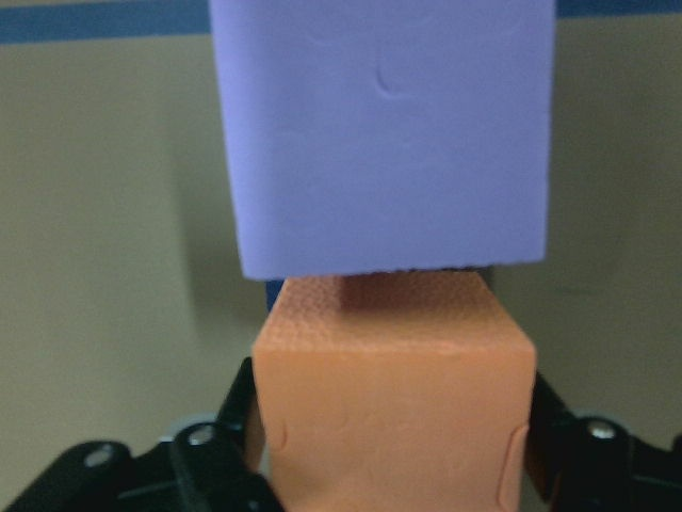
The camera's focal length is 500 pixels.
Input: From this vantage point, how far off is the orange block located at [394, 405]? Use centimetres. Format: JSON
Output: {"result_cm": 10.7}
Input: How do the spot at [598, 165] and the spot at [399, 176] compare, which is closer to the camera? Format: JSON
Output: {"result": "spot at [399, 176]"}
Input: Taking the spot at [344, 43] as the closer one, how much farther is the spot at [602, 222]? Use centimetres. Format: JSON
Output: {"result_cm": 6.9}
Input: Can you estimate how far the orange block located at [394, 405] is from the spot at [181, 470]? Use centimetres. Format: JSON
Output: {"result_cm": 4.5}
Input: Please report the distance between the lens and the spot at [181, 470]. Use centimetres. Format: JSON
Output: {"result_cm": 9.7}
